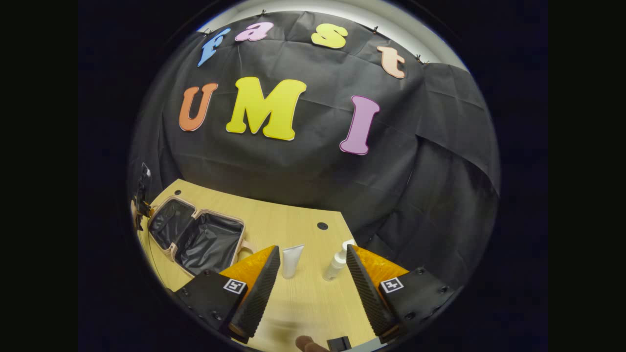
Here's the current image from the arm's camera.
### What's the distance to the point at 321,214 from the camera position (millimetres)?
Roughly 851 mm from the viewpoint.

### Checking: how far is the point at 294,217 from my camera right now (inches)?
That's 30.3 in.

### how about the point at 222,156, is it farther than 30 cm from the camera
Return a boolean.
True

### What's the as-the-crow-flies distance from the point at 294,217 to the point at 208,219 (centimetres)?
That's roughly 40.5 cm.

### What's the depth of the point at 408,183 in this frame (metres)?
About 0.892 m.

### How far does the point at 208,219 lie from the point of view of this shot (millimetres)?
541 mm, roughly.

